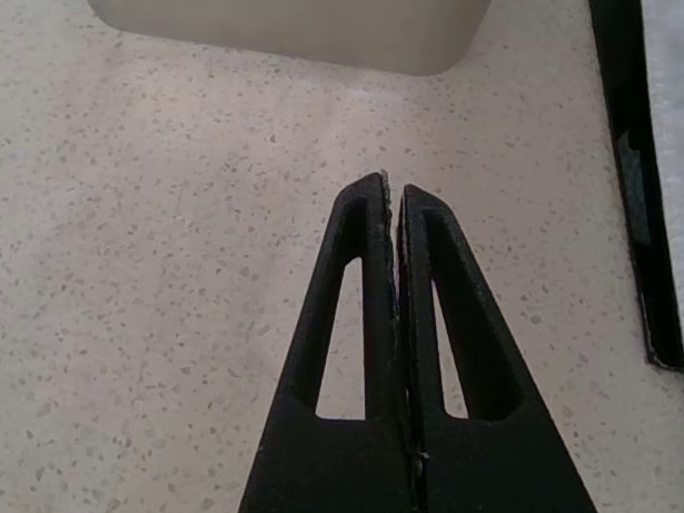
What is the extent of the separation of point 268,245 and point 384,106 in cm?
10.3

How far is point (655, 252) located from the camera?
338 mm

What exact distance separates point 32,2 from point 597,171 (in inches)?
12.60

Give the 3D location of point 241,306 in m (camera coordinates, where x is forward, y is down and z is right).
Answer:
(0.313, 0.021, -0.044)

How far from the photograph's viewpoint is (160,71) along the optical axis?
378 millimetres

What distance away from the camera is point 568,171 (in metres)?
0.363

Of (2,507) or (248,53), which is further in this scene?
(248,53)

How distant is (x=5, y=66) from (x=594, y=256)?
313 millimetres

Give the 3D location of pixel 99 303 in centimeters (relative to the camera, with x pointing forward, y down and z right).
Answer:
(30.9, 2.0, -10.5)

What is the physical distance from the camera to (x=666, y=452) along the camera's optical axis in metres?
0.294

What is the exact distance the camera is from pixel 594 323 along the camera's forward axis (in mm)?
320

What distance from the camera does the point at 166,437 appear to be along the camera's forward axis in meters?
0.283

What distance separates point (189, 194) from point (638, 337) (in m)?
0.211

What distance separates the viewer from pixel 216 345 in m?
0.303

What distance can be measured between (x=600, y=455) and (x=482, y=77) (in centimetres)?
20.5

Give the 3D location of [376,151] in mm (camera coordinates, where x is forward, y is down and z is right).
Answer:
(362, -52, 17)

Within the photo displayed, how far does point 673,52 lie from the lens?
0.396m

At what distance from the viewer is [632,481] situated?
0.940 ft

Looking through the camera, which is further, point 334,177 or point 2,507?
point 334,177

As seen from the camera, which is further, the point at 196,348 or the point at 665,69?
the point at 665,69

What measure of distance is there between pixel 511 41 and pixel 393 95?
8.2cm
